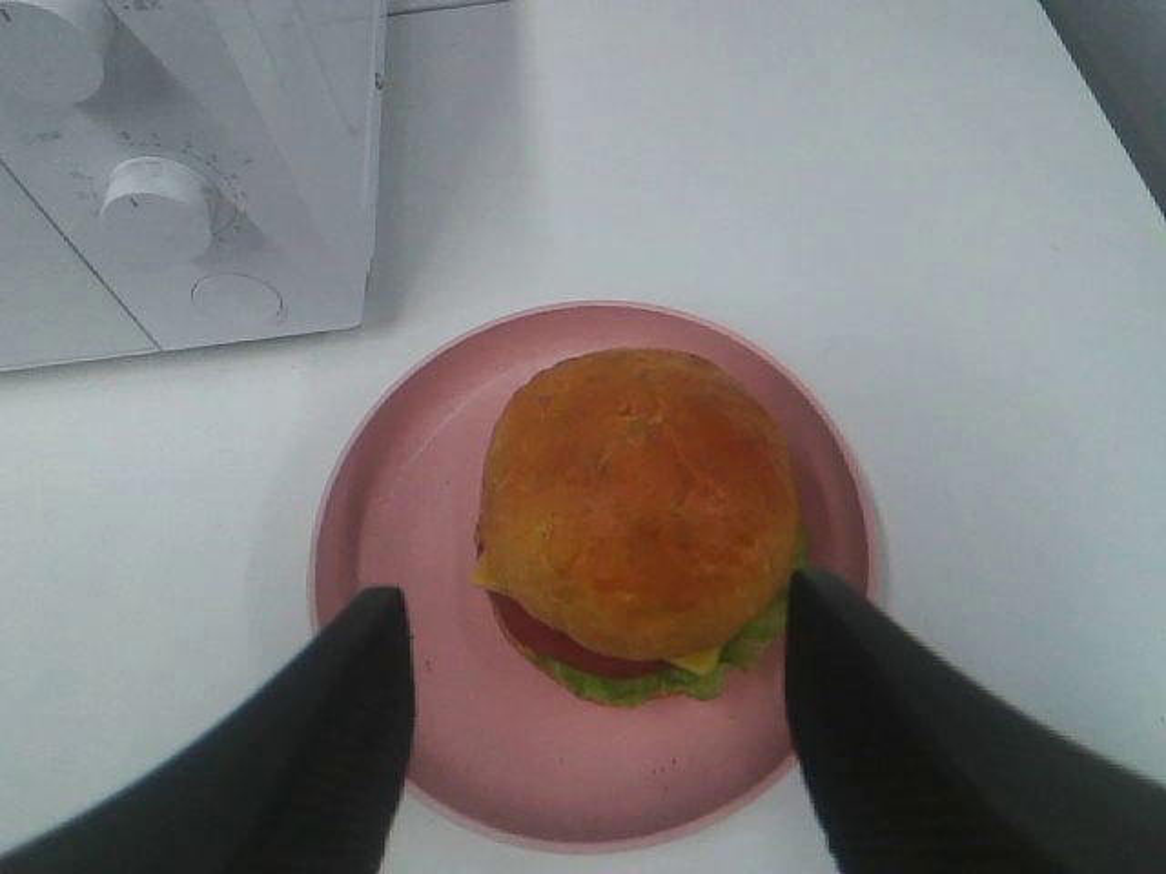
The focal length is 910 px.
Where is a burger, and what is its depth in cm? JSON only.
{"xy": [642, 550], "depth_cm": 26.0}
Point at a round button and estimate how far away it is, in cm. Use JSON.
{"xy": [159, 204], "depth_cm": 31.8}
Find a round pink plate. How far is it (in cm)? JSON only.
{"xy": [536, 765], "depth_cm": 31.4}
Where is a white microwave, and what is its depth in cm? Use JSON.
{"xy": [188, 141], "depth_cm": 31.7}
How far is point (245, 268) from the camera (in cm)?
37.3
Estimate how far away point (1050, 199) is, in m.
0.444
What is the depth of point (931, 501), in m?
0.364
